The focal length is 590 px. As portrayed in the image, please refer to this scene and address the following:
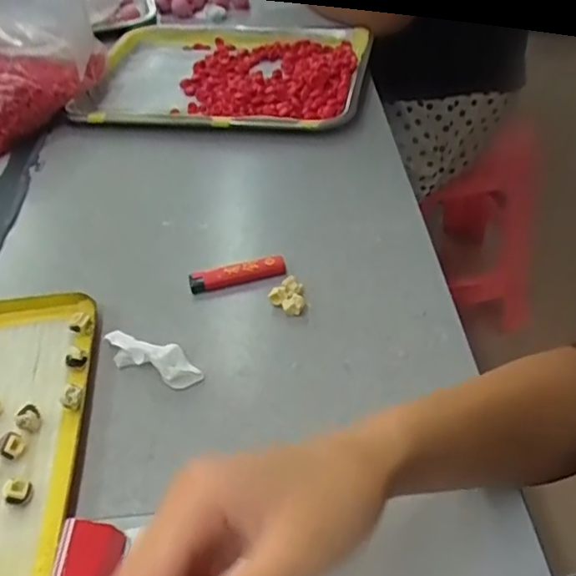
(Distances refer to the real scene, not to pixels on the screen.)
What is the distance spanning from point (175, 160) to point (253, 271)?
18.7 centimetres

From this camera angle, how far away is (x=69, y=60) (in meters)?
0.672

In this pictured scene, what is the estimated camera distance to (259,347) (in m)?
0.444

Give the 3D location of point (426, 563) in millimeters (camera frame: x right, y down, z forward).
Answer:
(74, 148, 319)

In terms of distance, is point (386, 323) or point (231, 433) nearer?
point (231, 433)

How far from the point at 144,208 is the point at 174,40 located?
1.107 feet

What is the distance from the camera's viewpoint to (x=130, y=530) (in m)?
0.345

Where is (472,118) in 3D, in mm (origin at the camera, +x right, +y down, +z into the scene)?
(306, -280, 981)

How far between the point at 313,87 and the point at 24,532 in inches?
20.63

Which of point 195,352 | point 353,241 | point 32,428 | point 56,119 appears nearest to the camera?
point 32,428

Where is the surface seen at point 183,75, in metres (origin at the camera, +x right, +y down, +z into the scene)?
(-0.129, -0.262, 0.731)

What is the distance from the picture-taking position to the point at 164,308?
46.9 centimetres

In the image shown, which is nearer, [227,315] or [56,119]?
[227,315]

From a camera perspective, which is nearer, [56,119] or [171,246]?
[171,246]

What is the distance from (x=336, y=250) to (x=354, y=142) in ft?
0.458

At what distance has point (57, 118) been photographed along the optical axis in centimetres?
66.5

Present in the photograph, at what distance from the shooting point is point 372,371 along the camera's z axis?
0.410m

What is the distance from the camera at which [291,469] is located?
0.225 m

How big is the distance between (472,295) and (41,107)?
95.5 cm

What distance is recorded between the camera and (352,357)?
420 millimetres

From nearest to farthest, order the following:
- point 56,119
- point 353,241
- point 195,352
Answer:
point 195,352
point 353,241
point 56,119

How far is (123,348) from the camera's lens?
1.404 feet

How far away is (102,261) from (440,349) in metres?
0.290
